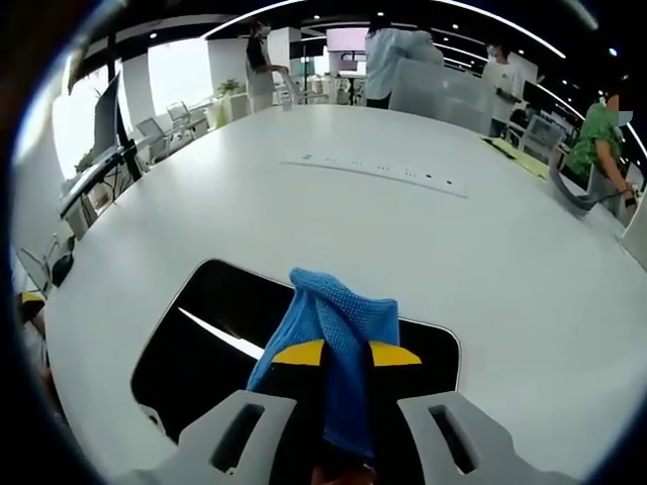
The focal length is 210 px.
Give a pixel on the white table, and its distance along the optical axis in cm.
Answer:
[404, 232], 20.7 cm

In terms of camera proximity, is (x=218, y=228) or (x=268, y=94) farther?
(x=268, y=94)

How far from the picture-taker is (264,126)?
0.519 metres

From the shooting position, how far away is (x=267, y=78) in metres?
1.477

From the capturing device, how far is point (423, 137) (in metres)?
0.441

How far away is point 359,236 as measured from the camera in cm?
20.3

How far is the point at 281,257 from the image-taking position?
186 mm

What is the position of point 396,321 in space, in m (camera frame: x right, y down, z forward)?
(0.036, 0.044, 0.118)

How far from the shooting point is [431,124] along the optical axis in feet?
1.866

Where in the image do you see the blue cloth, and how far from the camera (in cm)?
[339,333], 11.1 cm

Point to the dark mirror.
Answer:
(207, 338)

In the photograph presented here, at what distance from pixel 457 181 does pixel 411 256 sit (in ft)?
0.656

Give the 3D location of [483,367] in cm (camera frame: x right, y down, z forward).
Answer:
(10.9, 8.9, 11.1)

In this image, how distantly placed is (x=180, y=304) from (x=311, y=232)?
0.143 m

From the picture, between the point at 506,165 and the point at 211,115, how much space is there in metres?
4.364

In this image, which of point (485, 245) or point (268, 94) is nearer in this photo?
point (485, 245)

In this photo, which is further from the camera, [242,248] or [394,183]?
[394,183]

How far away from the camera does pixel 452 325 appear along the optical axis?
0.138 m

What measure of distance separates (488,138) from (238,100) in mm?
3691

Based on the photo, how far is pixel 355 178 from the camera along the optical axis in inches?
11.09
